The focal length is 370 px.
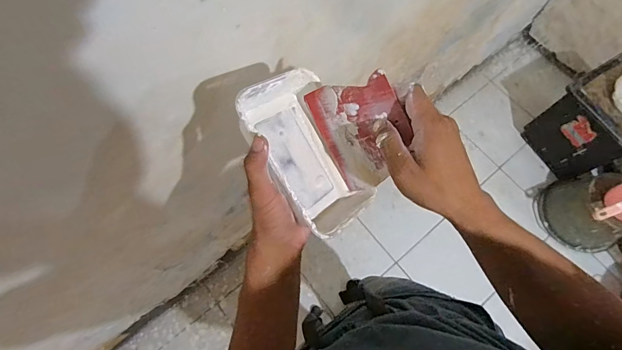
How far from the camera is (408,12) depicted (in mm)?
695

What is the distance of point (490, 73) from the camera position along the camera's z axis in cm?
156.0

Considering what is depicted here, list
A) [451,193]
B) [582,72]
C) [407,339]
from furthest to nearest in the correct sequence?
[582,72] > [407,339] > [451,193]

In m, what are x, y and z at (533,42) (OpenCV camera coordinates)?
(0.974, -0.583, 1.587)

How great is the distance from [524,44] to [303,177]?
1627 millimetres

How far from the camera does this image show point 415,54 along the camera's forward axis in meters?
0.923

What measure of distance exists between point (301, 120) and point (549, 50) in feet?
5.285

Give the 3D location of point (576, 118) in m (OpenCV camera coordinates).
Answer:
(0.874, -0.190, 1.212)

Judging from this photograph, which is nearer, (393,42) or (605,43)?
(393,42)

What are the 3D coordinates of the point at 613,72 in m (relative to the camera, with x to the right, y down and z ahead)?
(0.952, -0.326, 1.152)

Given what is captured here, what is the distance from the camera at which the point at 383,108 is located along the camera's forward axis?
35.7 cm

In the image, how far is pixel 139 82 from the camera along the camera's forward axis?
0.368 metres

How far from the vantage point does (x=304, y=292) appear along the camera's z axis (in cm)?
129.1

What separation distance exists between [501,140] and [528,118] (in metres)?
0.163

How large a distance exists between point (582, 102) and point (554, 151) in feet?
0.880

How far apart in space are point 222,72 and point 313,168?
0.168 metres

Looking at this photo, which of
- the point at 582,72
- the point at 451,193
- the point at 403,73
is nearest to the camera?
the point at 451,193

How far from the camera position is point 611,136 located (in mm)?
1146

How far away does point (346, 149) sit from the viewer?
15.98 inches

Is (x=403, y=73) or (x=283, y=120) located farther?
(x=403, y=73)

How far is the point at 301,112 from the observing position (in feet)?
1.389

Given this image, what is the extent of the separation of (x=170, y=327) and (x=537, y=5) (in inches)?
71.74

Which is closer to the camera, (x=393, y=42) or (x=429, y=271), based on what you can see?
(x=393, y=42)
